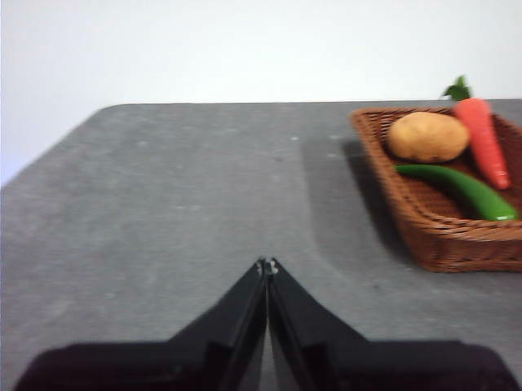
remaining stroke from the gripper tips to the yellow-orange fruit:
33cm
